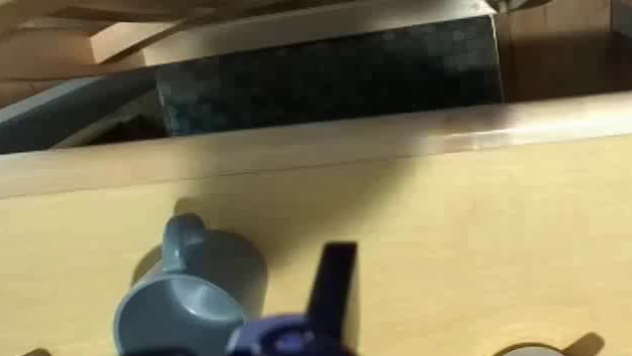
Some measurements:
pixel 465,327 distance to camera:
56.7 cm
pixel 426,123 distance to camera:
52.9 cm
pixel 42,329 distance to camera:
60.9 cm
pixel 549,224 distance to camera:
53.3 cm
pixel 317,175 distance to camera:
54.3 cm
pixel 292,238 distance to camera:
56.0 cm
